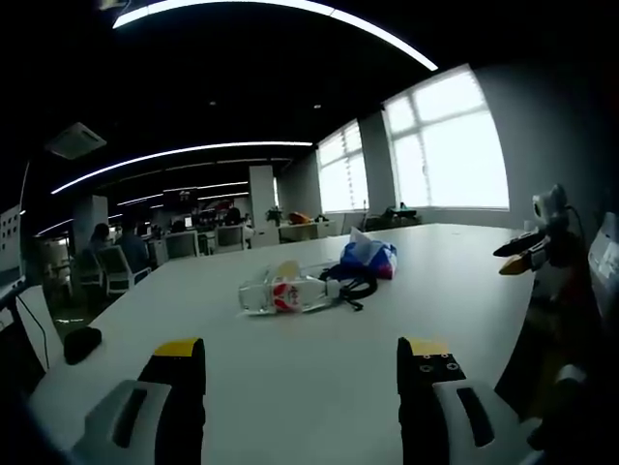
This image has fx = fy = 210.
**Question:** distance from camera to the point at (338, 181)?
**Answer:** 470.0 centimeters

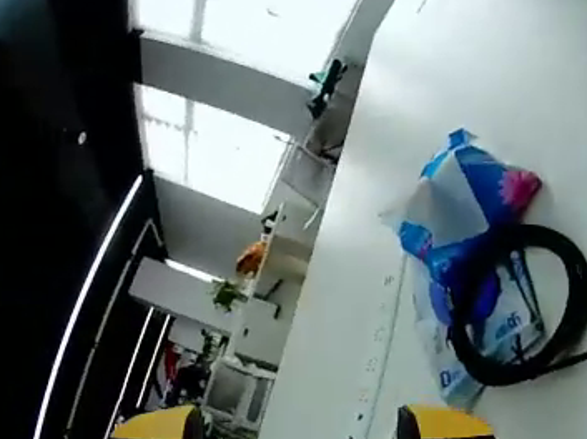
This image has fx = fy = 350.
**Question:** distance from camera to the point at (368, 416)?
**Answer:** 38.5 centimeters

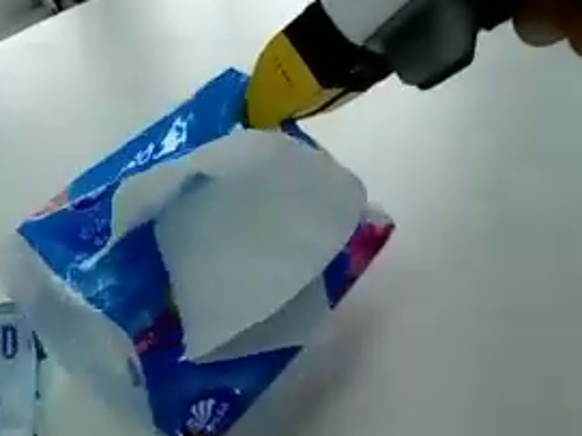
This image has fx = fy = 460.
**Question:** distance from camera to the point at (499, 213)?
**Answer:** 26.2 centimeters

